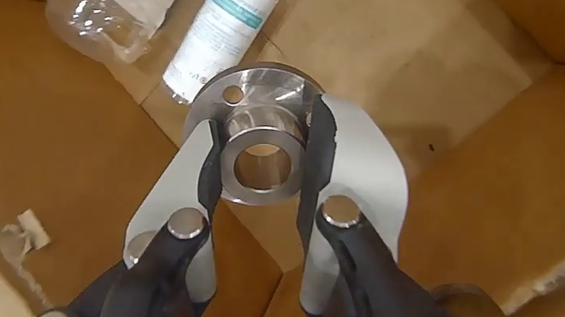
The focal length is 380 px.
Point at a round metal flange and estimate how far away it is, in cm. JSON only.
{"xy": [259, 107], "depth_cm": 12.5}
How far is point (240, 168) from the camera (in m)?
0.130
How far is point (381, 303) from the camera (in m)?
0.068
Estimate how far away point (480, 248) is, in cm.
12.8
